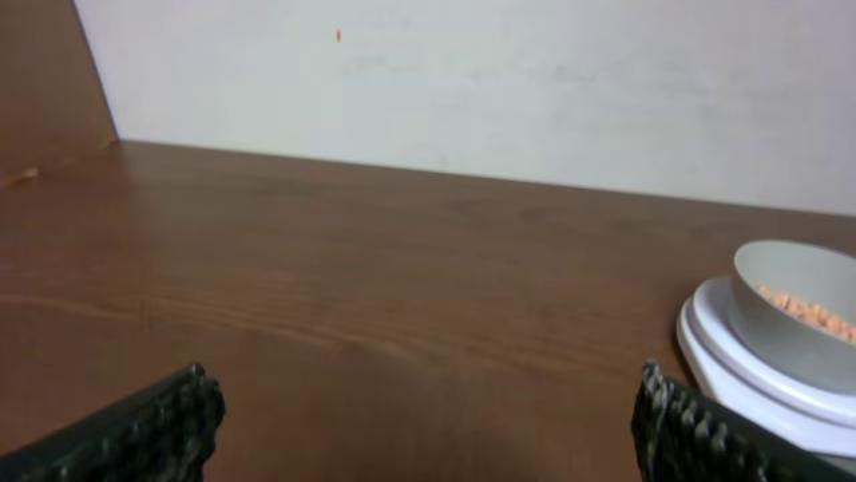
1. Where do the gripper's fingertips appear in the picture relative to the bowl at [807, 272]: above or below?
In the picture, the gripper's fingertips are below the bowl at [807, 272].
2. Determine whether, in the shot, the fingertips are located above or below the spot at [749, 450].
In the shot, the fingertips are above the spot at [749, 450].
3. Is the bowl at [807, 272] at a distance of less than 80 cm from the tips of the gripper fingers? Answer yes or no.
Yes.
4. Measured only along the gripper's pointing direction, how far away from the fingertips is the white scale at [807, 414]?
Looks like 12.1 cm.
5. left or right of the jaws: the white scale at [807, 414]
The white scale at [807, 414]? right.
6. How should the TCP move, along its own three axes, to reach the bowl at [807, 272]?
The hand-frame displacement from the fingertips to the bowl at [807, 272] is 28.5 cm to the right, 9.3 cm down and 21.3 cm forward.
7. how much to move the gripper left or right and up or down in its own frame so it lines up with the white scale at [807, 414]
The gripper should go 23.1 cm to the right and 14.0 cm down.
